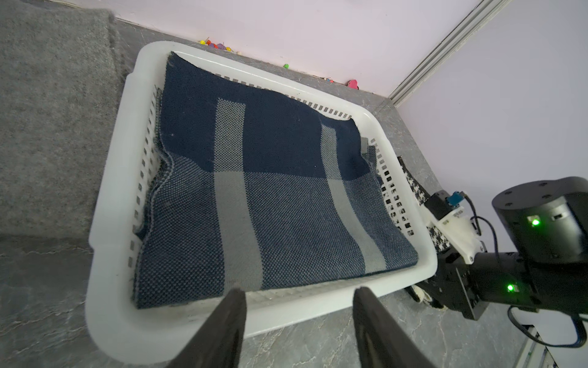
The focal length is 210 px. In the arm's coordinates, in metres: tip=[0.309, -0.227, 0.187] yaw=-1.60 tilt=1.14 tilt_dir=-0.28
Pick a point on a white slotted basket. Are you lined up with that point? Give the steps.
White slotted basket: at (108, 223)
Where the gripper would land if it went straight down: (248, 310)
Gap right in the picture ~ -0.096 m
Gap up in the picture ~ 0.039 m
Picture right, in the arm's axes = (cos(yaw), sin(yaw)) = (cos(-1.60), sin(-1.60)) = (-0.029, -1.000)
Picture up, in the arm's axes = (-sin(yaw), cos(yaw)) = (1.000, -0.029)
Move = gap right * picture right + gap up * picture up = -0.096 * (-0.029, -1.000) + 0.039 * (1.000, -0.029) = (0.042, 0.095) m
Goal = tip + move = (0.309, -0.227) + (0.042, 0.095) = (0.351, -0.132) m
Length of the move = sqrt(0.042**2 + 0.095**2) = 0.104 m
Lined up (within 0.02 m)? 0.104 >= 0.02, so no
